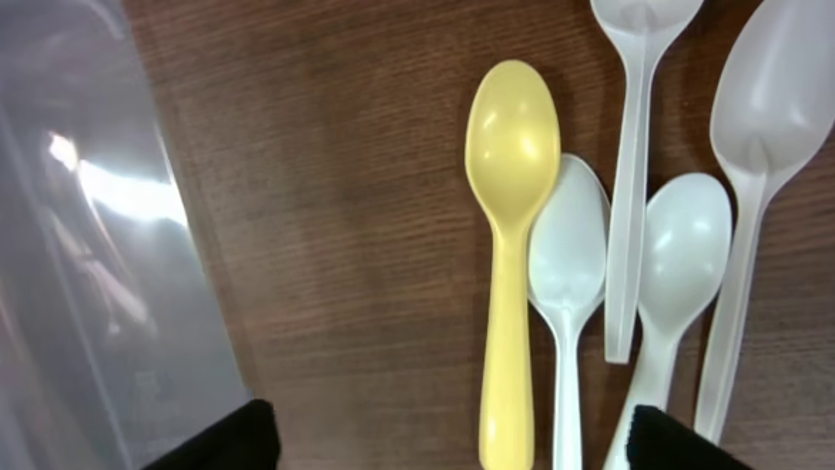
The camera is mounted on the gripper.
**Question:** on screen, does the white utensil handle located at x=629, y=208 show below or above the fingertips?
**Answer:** above

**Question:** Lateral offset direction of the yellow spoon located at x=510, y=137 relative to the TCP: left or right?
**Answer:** right

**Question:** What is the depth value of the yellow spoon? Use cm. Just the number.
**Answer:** 15.6

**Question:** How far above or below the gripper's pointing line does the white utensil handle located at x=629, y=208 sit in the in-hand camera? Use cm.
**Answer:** up by 2.0

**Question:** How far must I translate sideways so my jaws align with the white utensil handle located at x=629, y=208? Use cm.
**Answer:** right by 6.0

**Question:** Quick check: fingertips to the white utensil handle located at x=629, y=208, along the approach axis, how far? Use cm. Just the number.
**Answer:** 7.9

